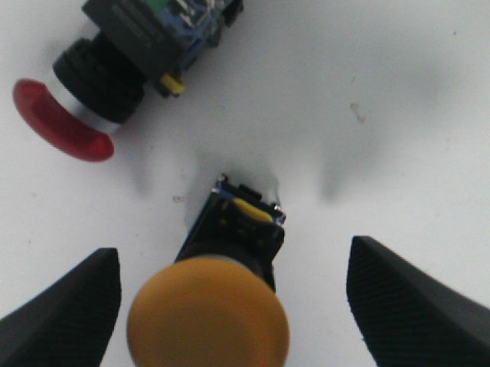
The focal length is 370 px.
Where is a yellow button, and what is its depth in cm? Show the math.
Location: (204, 313)
Edges: (130, 312), (284, 312)
Span in the image = 284 − 130 = 154 px
Actual span ≈ 3.6 cm
Depth = focal length × actual span / span in the image = 370 × 3.6 / 154 = 8.6 cm
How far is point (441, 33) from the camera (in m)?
0.142
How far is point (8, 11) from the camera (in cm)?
15.1
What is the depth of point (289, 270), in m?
0.172
